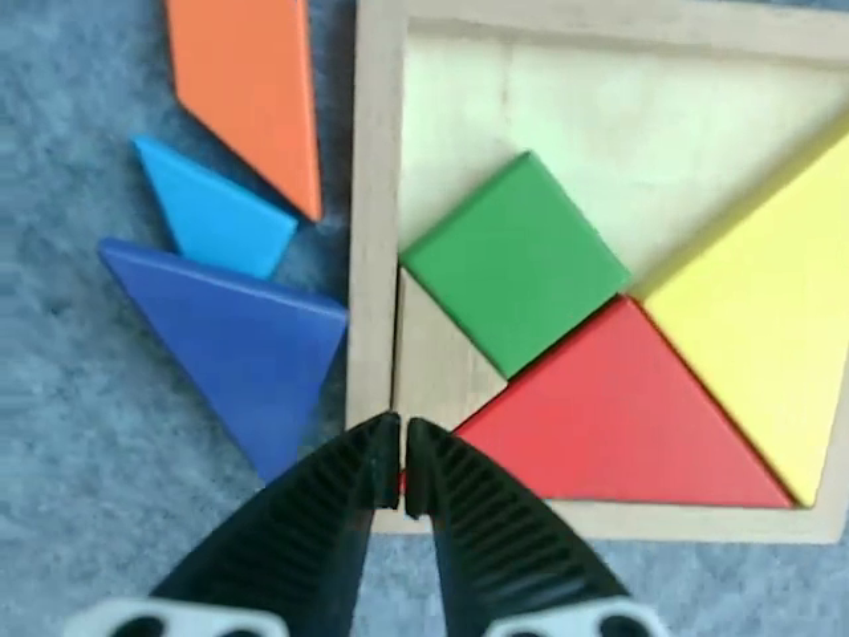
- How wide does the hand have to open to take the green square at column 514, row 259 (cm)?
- 3.4cm.
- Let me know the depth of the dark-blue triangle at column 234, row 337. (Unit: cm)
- 11.8cm.
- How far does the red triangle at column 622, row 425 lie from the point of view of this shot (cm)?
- 13.4cm.
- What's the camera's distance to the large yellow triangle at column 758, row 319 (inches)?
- 5.1in.
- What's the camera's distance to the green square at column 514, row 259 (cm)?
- 12.3cm.
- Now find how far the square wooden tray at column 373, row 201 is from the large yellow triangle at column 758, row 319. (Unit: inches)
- 3.4in.
